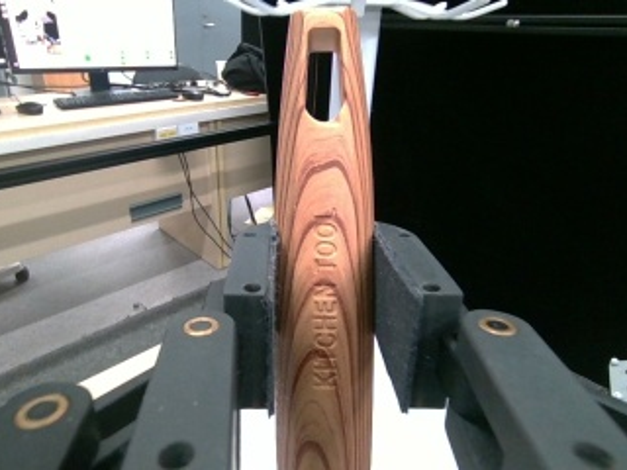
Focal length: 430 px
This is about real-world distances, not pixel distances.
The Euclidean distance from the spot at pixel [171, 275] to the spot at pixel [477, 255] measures 1.27 m.
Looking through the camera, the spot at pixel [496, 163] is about 1.09 m away.
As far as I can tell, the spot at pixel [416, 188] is 1.28 m from the camera.
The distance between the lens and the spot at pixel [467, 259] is 1.22 m.
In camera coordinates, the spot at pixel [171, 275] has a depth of 1.85 m.
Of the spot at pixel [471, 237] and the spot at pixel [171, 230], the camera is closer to the spot at pixel [471, 237].
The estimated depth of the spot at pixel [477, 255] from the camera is 1.20 m.
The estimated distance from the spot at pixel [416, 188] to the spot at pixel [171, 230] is 1.32 m.
